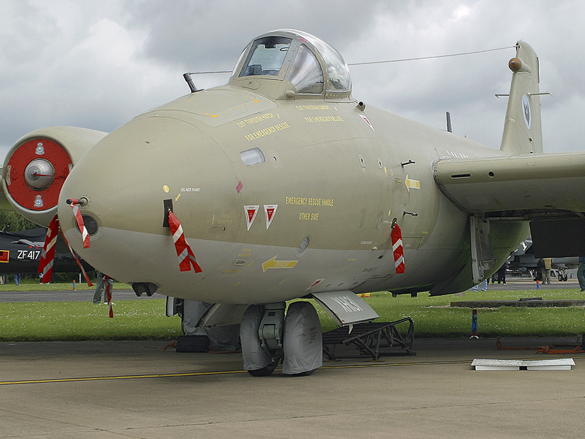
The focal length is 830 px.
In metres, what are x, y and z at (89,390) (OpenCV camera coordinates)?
(-2.15, 1.81, 9.02)

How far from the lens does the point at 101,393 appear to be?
868cm

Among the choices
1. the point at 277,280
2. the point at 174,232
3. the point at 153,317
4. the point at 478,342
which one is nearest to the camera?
the point at 174,232

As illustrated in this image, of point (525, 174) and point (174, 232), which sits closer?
point (174, 232)

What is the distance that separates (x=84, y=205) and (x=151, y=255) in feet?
2.49

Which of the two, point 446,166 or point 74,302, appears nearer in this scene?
point 446,166

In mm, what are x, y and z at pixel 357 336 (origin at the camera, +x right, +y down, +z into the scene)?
(952, 1693, 11990)

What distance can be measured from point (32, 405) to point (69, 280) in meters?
66.8

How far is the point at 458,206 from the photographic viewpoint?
12896 mm

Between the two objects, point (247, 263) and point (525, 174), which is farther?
point (525, 174)

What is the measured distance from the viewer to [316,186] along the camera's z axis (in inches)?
364

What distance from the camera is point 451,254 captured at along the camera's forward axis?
13.2 m

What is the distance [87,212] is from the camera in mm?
7637

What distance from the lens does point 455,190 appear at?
1238cm

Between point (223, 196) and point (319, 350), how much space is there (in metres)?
2.86

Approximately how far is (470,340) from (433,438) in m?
9.94

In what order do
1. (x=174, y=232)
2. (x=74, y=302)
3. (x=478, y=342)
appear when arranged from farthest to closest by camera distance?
(x=74, y=302) > (x=478, y=342) > (x=174, y=232)

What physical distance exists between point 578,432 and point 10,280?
79.0m

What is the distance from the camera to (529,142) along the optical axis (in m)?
19.5

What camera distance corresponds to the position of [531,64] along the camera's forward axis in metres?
20.1

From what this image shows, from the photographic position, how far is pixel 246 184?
844 cm

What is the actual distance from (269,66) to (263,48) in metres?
0.35

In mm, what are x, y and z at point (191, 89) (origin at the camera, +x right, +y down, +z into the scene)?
(-1243, -1619, 10363)
